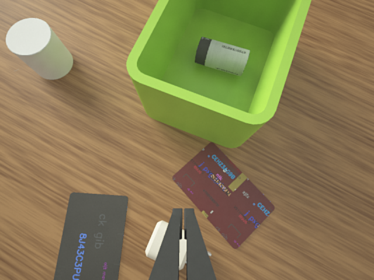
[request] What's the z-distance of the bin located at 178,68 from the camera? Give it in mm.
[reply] About 238 millimetres.
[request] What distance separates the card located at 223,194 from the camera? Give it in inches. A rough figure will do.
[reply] About 8 inches.
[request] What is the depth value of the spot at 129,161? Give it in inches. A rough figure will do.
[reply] About 8 inches.
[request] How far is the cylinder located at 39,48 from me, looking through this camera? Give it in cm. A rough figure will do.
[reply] About 20 centimetres.
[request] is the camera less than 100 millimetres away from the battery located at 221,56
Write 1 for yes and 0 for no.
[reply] 0
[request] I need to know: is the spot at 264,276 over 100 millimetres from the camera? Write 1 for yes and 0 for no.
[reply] 1
